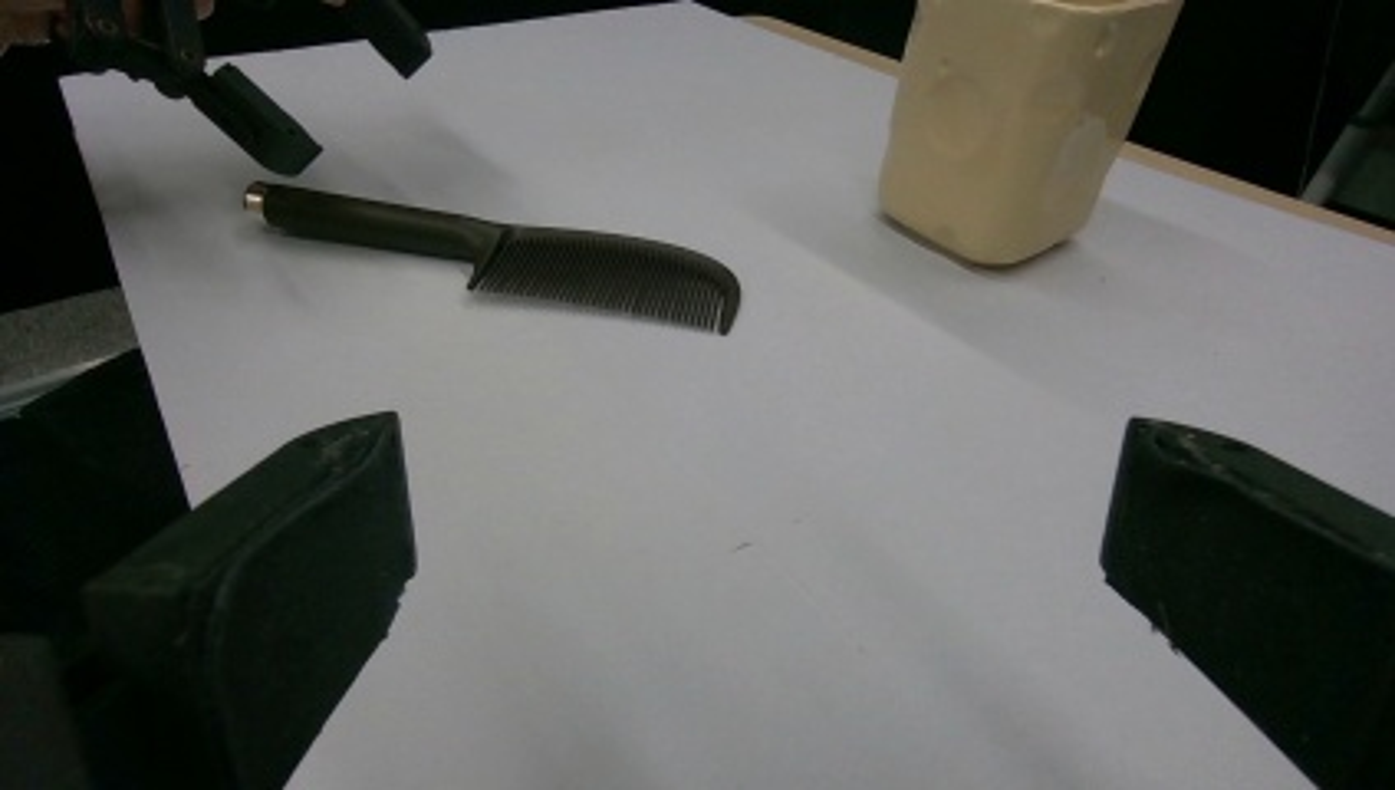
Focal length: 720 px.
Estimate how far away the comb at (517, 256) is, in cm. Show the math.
Physical size ≈ 21.7 cm
Opposite edges: (249, 209), (738, 296)
Size in pixels = √((738 - 249)² + (296 - 209)²) = 497 px
Depth = focal length · physical size / size in pixels = 720 · 21.7 / 497 = 31.4 cm
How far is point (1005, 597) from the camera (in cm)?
19.1
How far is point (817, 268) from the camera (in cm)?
32.1
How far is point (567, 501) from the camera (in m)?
0.21
